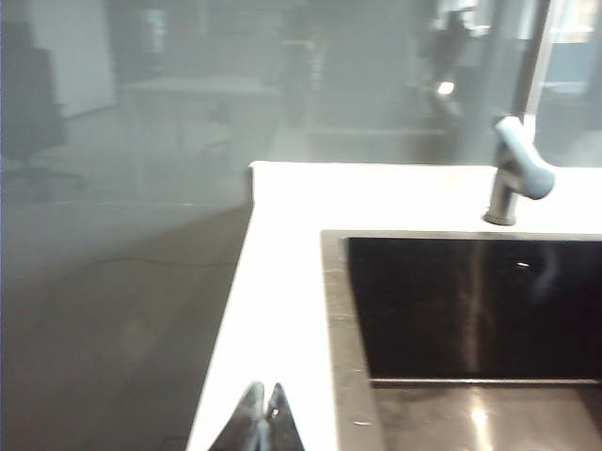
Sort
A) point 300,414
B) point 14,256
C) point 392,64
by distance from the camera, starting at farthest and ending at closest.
1. point 14,256
2. point 392,64
3. point 300,414

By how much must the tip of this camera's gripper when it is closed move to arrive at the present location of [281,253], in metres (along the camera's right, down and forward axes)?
(-0.020, -0.009, 0.362)

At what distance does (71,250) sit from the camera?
2.138ft

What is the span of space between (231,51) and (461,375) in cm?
52.5

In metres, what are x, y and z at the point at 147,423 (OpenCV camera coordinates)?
(-0.295, 0.359, 0.782)

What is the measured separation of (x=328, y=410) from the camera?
25.1 centimetres

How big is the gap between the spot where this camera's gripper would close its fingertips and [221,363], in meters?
0.206

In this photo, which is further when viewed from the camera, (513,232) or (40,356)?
(40,356)

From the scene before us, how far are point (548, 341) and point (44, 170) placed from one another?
72.1 cm

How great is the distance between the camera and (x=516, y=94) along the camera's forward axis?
524mm

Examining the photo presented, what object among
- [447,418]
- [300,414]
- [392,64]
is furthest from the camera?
[392,64]

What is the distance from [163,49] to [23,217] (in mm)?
325

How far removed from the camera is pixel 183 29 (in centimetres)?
54.6

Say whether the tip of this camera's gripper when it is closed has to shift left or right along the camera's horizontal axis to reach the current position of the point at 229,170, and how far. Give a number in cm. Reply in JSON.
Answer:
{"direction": "left", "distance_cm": 10.5}

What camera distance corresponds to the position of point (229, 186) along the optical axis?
2.049 ft

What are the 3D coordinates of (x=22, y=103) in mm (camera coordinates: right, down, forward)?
(-382, -164, 570)

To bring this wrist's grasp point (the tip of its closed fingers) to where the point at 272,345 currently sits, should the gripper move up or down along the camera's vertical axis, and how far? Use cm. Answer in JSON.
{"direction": "down", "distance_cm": 4.8}

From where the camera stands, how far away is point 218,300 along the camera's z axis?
2.271 feet

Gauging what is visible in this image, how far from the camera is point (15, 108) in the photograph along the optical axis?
572mm

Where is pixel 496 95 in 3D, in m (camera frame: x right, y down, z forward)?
(0.259, -0.182, 0.593)

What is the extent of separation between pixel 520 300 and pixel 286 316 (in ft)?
1.117

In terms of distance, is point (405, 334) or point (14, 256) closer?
point (405, 334)

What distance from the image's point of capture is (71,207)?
626mm

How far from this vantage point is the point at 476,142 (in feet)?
2.027

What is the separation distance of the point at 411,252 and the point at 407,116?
210 millimetres

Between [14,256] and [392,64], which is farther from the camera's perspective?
[14,256]

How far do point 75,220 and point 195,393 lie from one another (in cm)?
36.1
